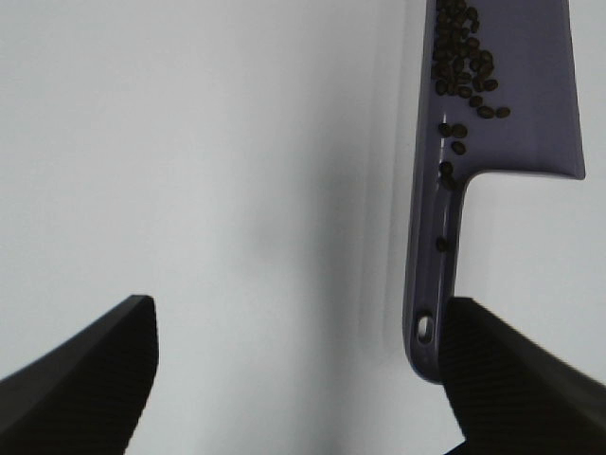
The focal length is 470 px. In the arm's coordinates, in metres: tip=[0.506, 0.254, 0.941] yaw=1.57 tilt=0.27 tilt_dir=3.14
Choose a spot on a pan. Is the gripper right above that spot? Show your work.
Pan: pixel (535, 105)
Going straight down, the gripper lands at: (295, 223)
Offset right in the image ~ 0.167 m
Offset up in the image ~ 0.086 m
Image right, in the arm's axes = (cos(yaw), sin(yaw)) = (cos(1.57), sin(1.57)) = (0.001, 1.000)
Image up, in the arm's axes = (-sin(yaw), cos(yaw)) = (-1.000, 0.001)
Move = offset right * image right + offset up * image up = 0.167 * (0.001, 1.000) + 0.086 * (-1.000, 0.001) = (-0.086, 0.167) m
New position = tip + move = (0.506, 0.254) + (-0.086, 0.167) = (0.420, 0.421) m
Distance to move = sqrt((-0.086)**2 + 0.167**2) = 0.188 m
Lined up (within 0.02 m)? 0.188 >= 0.02, so no
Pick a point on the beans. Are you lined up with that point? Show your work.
Beans: pixel (463, 57)
Going straight down, the gripper lands at: (295, 223)
Offset right in the image ~ 0.115 m
Offset up in the image ~ 0.118 m
Image right, in the arm's axes = (cos(yaw), sin(yaw)) = (cos(1.57), sin(1.57)) = (0.001, 1.000)
Image up, in the arm's axes = (-sin(yaw), cos(yaw)) = (-1.000, 0.001)
Move = offset right * image right + offset up * image up = 0.115 * (0.001, 1.000) + 0.118 * (-1.000, 0.001) = (-0.118, 0.115) m
New position = tip + move = (0.506, 0.254) + (-0.118, 0.115) = (0.388, 0.369) m
Distance to move = sqrt((-0.118)**2 + 0.115**2) = 0.165 m
Lined up (within 0.02 m)? 0.165 >= 0.02, so no
